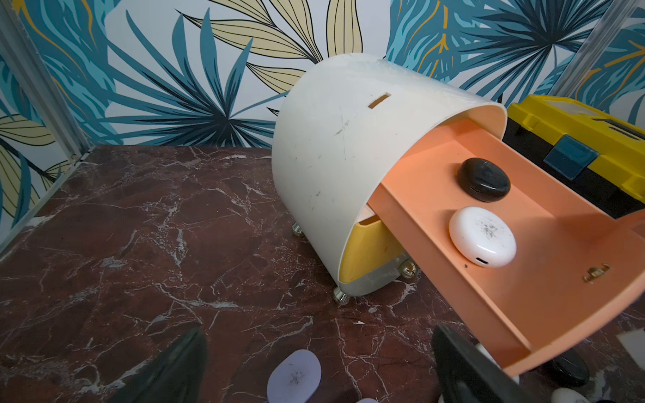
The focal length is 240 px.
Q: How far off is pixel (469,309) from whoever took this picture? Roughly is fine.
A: About 150 mm.
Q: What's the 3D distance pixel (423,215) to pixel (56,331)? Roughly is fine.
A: They're about 410 mm apart.
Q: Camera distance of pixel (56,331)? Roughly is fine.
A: Looks like 261 mm.
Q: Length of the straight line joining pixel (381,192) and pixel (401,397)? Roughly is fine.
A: They're about 229 mm apart.
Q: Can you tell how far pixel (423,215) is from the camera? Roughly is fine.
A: Depth: 209 mm.
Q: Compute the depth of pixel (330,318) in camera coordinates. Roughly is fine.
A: Approximately 315 mm.
